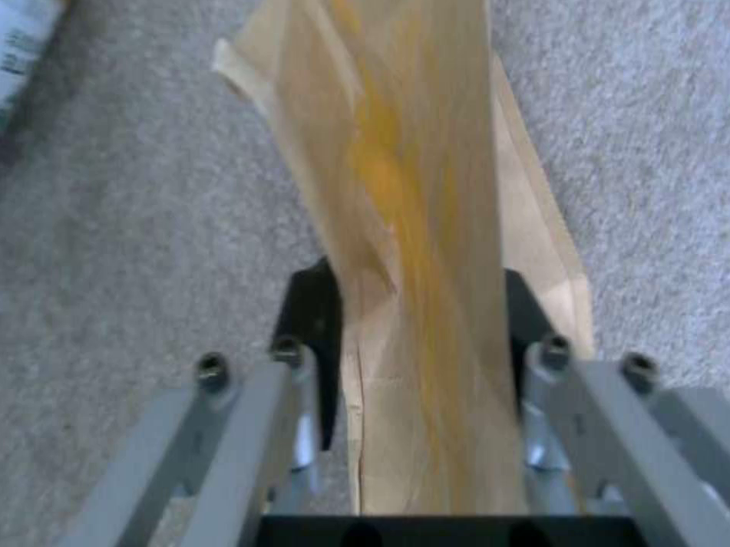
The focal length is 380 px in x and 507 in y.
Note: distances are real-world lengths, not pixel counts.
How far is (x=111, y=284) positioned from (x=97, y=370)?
0.028 m

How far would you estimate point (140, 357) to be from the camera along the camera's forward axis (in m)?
0.152

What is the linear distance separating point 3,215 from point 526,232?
8.10 inches

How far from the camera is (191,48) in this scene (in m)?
0.140

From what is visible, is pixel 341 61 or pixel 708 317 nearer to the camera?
pixel 341 61

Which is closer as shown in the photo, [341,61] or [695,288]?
[341,61]

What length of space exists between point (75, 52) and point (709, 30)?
0.251 m

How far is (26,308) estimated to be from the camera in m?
0.148

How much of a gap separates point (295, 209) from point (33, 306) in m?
0.109

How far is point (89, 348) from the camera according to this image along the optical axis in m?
0.151

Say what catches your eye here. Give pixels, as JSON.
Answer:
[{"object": "tan box", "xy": [427, 227]}]

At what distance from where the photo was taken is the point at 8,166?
14.3 cm

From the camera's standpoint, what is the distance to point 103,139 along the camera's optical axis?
143 mm

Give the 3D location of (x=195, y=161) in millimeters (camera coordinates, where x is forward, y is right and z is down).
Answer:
(145, -66, -33)

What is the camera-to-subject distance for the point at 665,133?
0.157 metres

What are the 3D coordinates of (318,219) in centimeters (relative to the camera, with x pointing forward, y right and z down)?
(14.3, -1.7, -1.5)

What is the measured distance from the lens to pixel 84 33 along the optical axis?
138 mm
